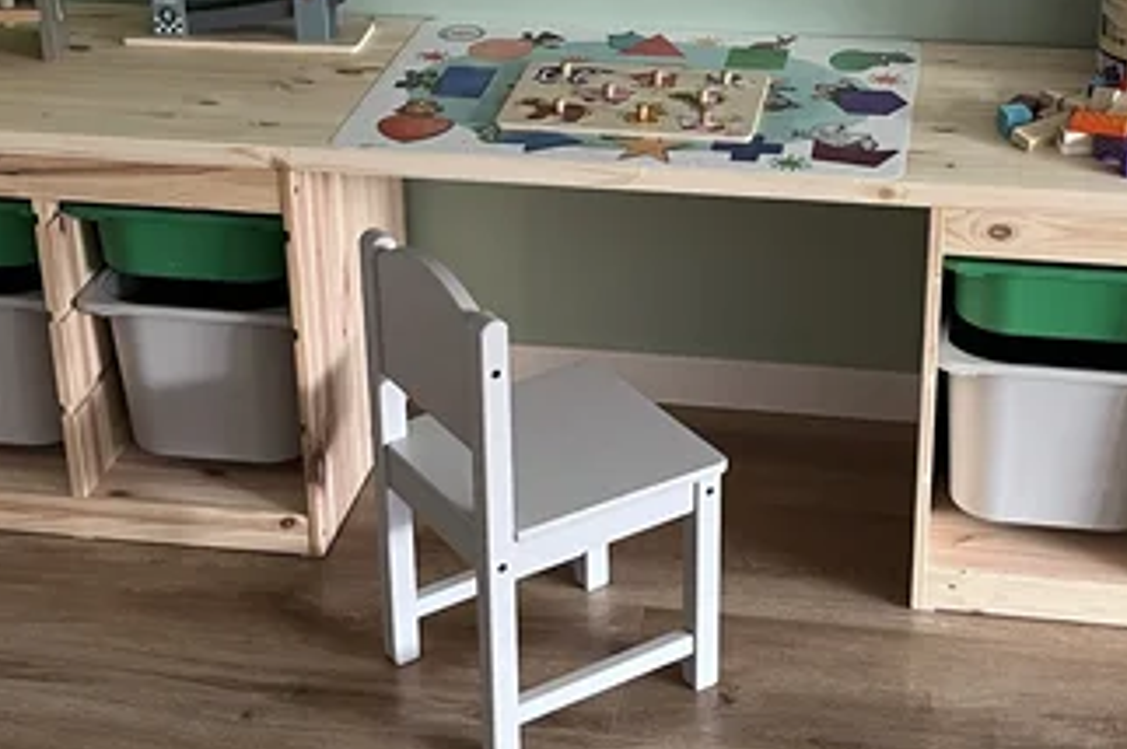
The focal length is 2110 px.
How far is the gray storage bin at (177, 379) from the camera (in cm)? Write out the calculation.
Edge pixels: (88, 312), (288, 312)
Real span ≈ 23.8 cm
Span in the image = 288 - 88 = 200 px
Depth = focal length * real span / span in the image = 2110 * 23.8 / 200 = 251.1 cm
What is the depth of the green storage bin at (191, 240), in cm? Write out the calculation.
Edge pixels: (73, 214), (283, 225)
Real span ≈ 24.1 cm
Span in the image = sqrt((283 - 73)^2 + (225 - 214)^2) = 210 px
Depth = focal length * real span / span in the image = 2110 * 24.1 / 210 = 242.1 cm
